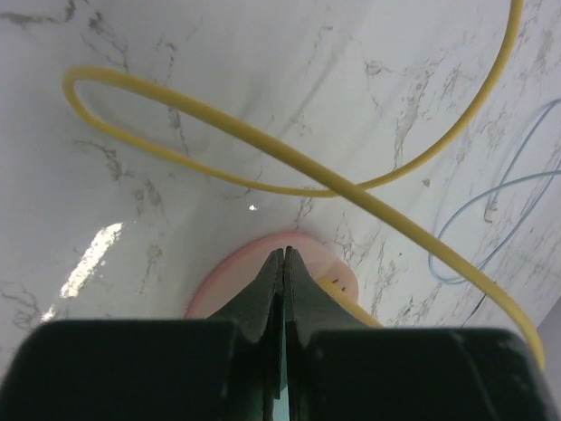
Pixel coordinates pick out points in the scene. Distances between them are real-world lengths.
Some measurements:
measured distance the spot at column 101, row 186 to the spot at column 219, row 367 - 12.1 centimetres.
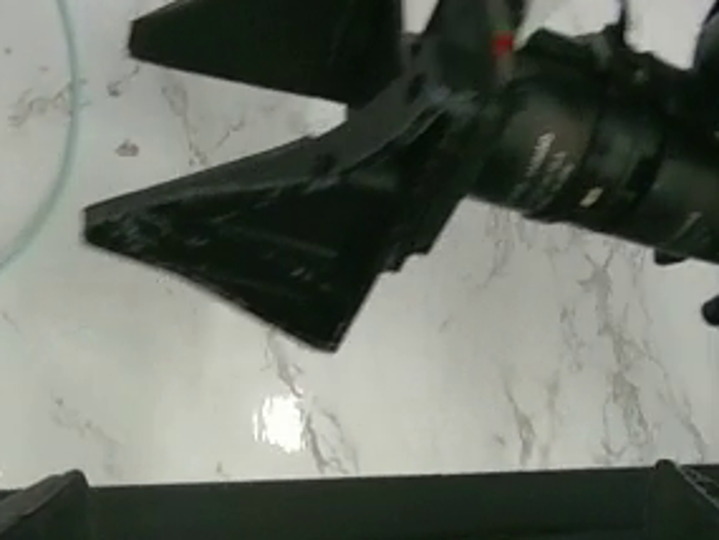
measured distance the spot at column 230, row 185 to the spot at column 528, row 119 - 8.6 centimetres.
